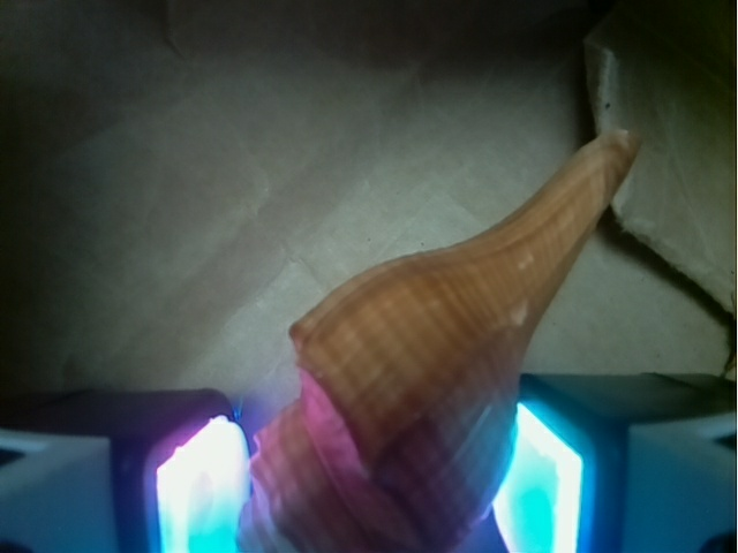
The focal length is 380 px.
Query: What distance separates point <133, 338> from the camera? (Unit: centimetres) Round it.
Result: 6 centimetres.
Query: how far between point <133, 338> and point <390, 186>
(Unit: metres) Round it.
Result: 0.05 metres.
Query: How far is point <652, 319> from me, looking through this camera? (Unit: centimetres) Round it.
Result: 7 centimetres.
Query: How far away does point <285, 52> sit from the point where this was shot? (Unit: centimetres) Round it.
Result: 6 centimetres.
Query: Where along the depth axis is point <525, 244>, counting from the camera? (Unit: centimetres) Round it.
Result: 7 centimetres.
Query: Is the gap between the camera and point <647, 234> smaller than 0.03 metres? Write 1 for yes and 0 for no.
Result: 0
